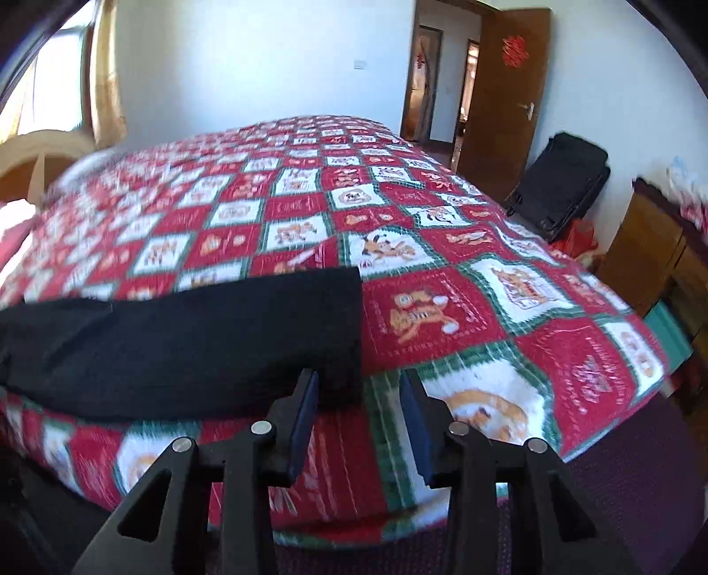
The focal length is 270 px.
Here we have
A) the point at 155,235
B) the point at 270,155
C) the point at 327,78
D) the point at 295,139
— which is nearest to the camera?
the point at 155,235

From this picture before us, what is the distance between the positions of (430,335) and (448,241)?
0.155 metres

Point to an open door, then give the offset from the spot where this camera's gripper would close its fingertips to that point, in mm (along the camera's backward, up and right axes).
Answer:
(500, 106), offset (-1572, 1808, 1284)

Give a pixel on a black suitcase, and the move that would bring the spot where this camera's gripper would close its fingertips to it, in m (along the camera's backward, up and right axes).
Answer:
[562,190], offset (-1.178, 0.791, 1.363)

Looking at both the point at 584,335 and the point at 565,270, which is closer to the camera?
the point at 584,335

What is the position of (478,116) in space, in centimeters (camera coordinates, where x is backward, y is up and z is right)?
(-206.5, 189.9, 122.1)

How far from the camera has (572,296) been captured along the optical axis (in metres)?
0.185

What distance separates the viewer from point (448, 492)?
0.296ft

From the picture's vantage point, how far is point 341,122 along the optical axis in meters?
1.023

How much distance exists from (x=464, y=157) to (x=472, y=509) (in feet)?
10.489

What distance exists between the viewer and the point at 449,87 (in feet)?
9.744

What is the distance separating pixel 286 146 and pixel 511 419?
839 mm

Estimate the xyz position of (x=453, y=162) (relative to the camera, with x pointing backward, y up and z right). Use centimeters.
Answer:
(-324.0, 196.0, 133.7)

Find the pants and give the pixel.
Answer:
[186,336]

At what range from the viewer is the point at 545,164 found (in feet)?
4.729

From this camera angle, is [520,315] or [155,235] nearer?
[520,315]

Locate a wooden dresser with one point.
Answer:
(651,248)

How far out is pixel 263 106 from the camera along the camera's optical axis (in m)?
1.747

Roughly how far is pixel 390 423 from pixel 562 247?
1776 millimetres

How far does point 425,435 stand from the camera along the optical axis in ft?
0.241

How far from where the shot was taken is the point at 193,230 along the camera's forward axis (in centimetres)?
33.7
